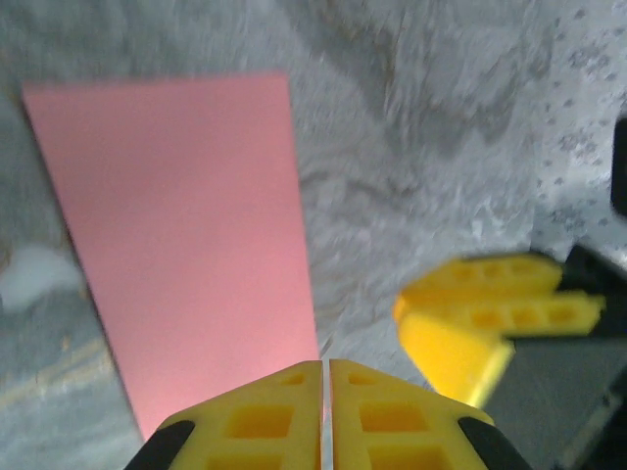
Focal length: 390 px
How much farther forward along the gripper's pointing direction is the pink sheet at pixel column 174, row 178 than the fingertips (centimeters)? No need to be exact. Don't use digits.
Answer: six centimetres
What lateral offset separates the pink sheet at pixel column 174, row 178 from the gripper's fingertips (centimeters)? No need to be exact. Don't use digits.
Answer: left by five centimetres
